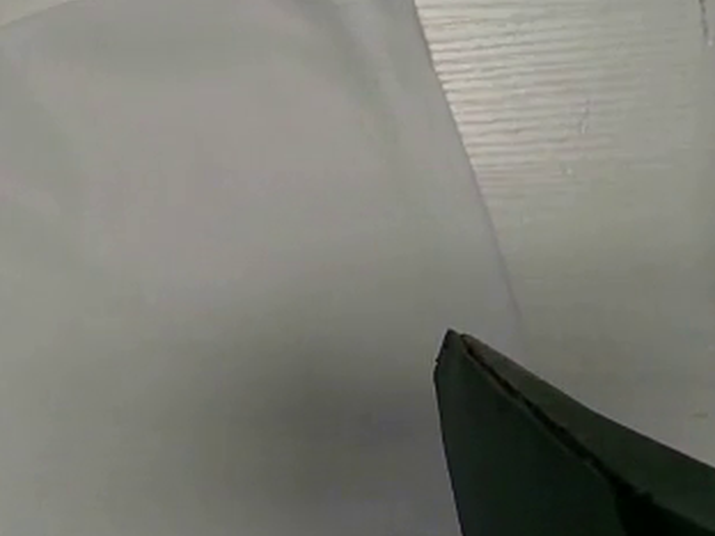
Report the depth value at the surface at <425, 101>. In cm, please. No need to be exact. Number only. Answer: 27
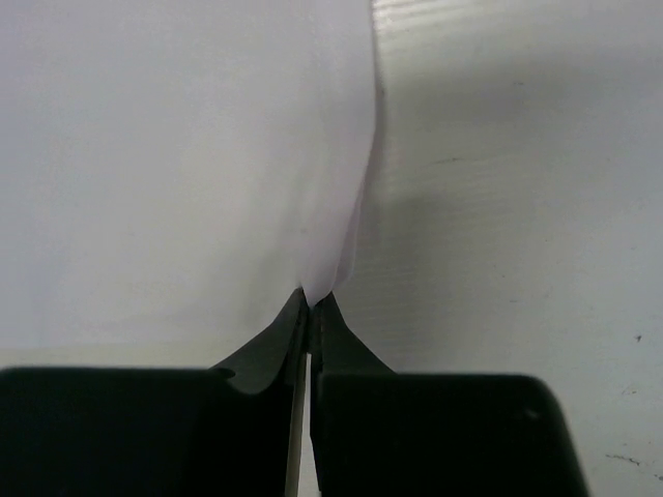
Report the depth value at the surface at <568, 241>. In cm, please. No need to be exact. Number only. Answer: 14
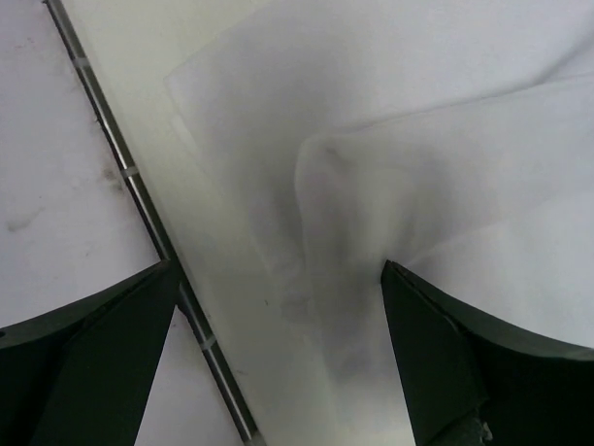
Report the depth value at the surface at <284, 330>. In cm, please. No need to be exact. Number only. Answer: 18
